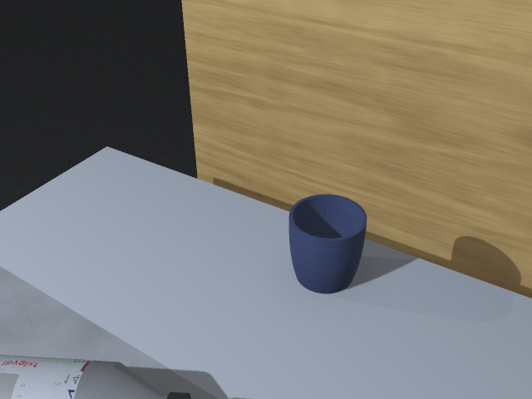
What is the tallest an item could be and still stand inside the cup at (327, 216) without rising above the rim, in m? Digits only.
0.067
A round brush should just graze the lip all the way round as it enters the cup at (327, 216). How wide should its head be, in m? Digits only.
0.064
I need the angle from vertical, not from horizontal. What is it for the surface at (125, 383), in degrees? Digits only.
59
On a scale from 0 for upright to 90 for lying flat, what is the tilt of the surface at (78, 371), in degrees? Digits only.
78
